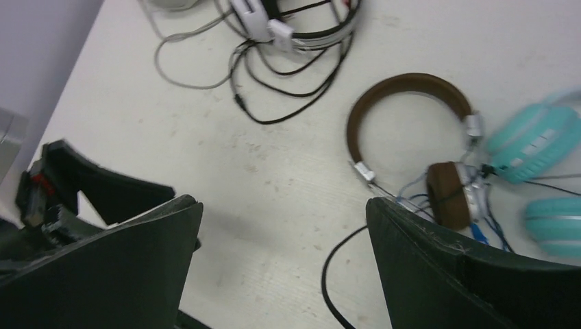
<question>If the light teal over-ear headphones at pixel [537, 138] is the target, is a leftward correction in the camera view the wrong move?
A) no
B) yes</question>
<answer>B</answer>
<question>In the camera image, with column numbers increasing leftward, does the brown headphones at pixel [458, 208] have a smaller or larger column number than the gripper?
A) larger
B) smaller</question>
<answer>B</answer>
